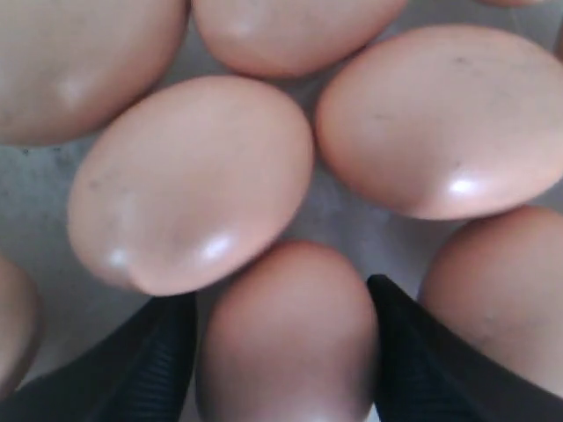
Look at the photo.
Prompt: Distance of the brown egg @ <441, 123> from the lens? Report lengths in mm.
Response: roughly 80 mm

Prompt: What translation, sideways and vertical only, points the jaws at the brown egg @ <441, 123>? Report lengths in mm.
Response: right by 30 mm and up by 56 mm

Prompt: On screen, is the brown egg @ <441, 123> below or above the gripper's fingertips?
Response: above

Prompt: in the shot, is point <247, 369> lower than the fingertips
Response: yes

